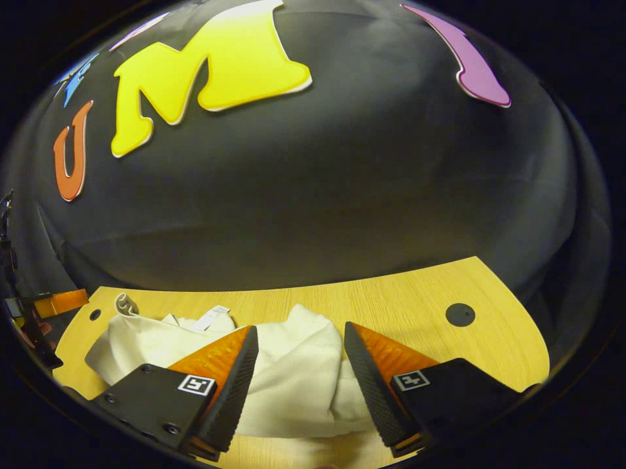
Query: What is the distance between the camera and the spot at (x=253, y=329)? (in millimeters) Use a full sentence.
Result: In camera coordinates, the spot at (x=253, y=329) has a depth of 131 mm.
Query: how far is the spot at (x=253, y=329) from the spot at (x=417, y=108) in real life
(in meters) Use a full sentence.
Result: The direct distance between the spot at (x=417, y=108) and the spot at (x=253, y=329) works out to 0.353 m.
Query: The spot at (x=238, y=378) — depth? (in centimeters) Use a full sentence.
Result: The z-distance from the camera to the spot at (x=238, y=378) is 7.5 cm.
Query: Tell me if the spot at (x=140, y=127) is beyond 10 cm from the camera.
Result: yes
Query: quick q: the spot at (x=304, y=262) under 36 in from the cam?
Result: yes
